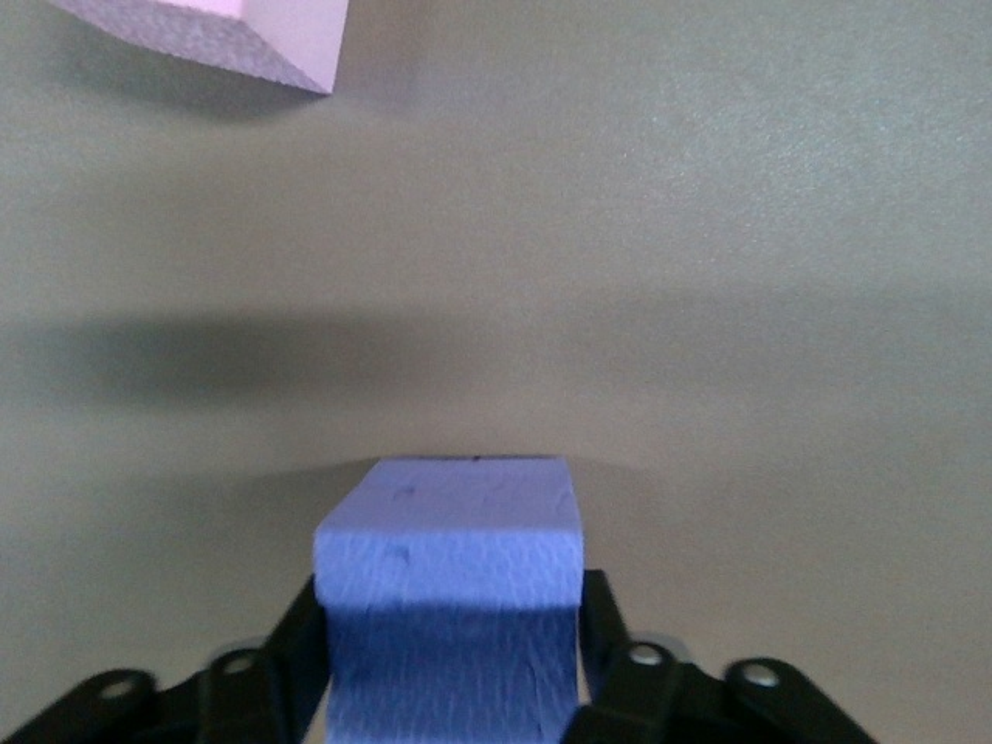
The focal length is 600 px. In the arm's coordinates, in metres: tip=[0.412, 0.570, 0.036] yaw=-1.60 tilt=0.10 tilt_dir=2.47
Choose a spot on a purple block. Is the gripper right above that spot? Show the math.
Purple block: at (451, 588)
Where the gripper would land: (460, 592)
Error right in the picture: about 0.002 m
Error up in the picture: about 0.022 m
Picture right, in the arm's axes = (cos(yaw), sin(yaw)) = (cos(-1.60), sin(-1.60)) = (-0.029, -1.000)
Picture up, in the arm's axes = (-sin(yaw), cos(yaw)) = (1.000, -0.029)
Move = error right * picture right + error up * picture up = 0.002 * (-0.029, -1.000) + 0.022 * (1.000, -0.029) = (0.022, -0.003) m
Goal = tip + move = (0.412, 0.570) + (0.022, -0.003) = (0.434, 0.567) m
Distance to move = sqrt(0.022^2 + (-0.003)^2) = 0.022 m
Lined up (within 0.02 m)? 0.022 >= 0.02, so no
